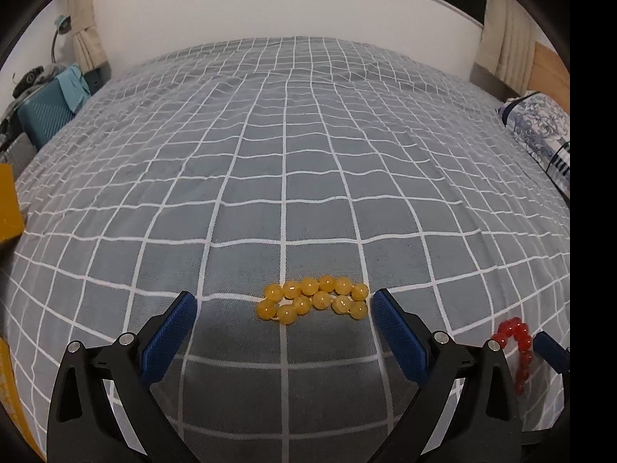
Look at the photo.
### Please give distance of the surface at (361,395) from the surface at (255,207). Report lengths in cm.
13.6

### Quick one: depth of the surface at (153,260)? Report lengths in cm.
12.4

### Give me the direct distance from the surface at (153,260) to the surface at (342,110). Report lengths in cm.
31.6

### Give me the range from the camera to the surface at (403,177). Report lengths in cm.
18.0

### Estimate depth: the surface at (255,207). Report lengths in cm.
15.5

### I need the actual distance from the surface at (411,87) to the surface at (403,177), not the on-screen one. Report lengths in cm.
49.5

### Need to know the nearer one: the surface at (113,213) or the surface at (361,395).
surface at (361,395)

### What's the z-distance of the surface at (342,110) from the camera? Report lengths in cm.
28.9

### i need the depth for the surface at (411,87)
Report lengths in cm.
42.8

